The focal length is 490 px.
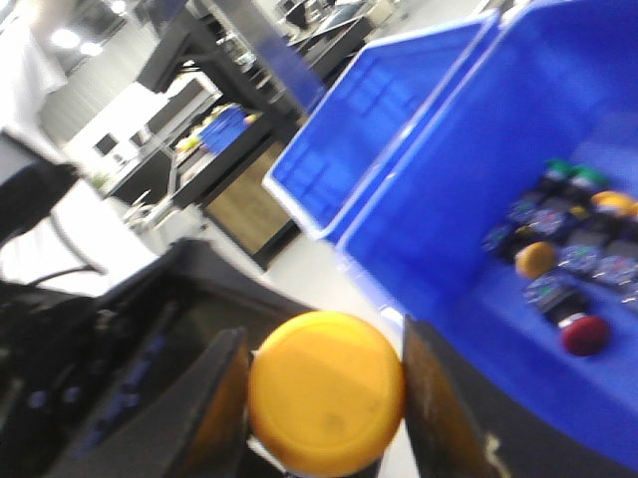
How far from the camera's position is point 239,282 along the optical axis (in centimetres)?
19.9

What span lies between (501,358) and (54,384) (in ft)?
1.352

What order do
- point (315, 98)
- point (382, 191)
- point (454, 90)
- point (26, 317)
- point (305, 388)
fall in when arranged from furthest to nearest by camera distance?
point (315, 98) > point (454, 90) > point (382, 191) > point (26, 317) > point (305, 388)

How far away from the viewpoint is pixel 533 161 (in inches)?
21.46

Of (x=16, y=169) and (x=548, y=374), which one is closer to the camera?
(x=16, y=169)

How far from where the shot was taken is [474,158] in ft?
1.724

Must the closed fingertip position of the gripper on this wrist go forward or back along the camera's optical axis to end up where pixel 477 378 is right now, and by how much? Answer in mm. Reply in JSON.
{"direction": "back", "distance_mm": 30}

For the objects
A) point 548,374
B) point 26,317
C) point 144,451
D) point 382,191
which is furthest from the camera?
point 382,191

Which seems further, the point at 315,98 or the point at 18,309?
the point at 315,98

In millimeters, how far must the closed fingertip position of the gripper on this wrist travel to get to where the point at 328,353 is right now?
3

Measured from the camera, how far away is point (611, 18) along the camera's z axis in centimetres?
42.6

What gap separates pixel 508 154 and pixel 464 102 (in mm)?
81

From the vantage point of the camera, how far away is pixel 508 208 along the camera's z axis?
1.804 ft

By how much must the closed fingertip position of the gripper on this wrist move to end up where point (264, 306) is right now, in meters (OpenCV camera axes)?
(-0.023, -0.002, 0.072)

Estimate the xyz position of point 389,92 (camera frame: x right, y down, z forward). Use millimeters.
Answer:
(139, -257, 934)

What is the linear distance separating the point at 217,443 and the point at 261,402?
0.080 feet

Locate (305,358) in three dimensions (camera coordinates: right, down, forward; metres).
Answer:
(-0.002, 0.031, 0.115)

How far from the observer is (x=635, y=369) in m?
0.377

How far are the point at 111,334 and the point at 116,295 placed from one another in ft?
0.053

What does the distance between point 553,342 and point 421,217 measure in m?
0.173

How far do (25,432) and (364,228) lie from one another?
1.265ft

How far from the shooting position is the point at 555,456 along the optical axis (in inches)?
2.52

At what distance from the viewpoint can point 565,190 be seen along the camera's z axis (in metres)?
0.496

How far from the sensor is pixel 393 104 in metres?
0.940

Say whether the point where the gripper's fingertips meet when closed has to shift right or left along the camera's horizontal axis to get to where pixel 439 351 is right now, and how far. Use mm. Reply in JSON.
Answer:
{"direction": "right", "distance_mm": 21}

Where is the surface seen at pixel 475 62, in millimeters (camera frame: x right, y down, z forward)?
(178, -185, 552)
